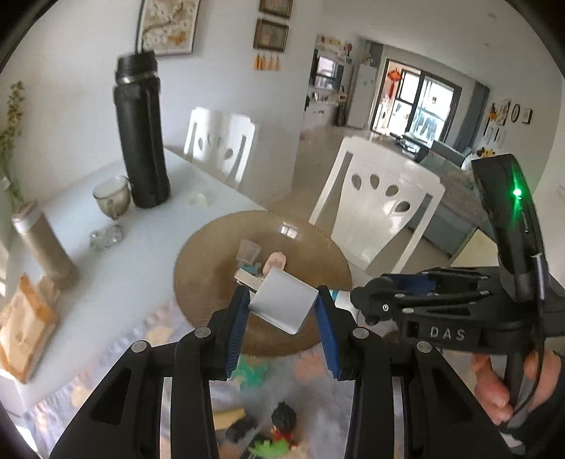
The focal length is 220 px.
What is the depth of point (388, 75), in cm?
395.7
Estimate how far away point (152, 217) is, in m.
0.46
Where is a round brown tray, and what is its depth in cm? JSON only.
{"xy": [208, 268], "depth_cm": 34.8}
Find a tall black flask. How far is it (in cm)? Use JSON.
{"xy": [143, 141], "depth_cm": 36.0}
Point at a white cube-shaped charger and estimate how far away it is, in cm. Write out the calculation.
Position in the image: (282, 303)
Opposite edges: (259, 287), (307, 314)
Span in the image = √((307 − 259)² + (314 − 287)²) = 55 px
True span ≈ 2.9 cm
Depth = focal length × true span / span in the image = 220 × 2.9 / 55 = 11.6 cm
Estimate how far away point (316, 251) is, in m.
0.39
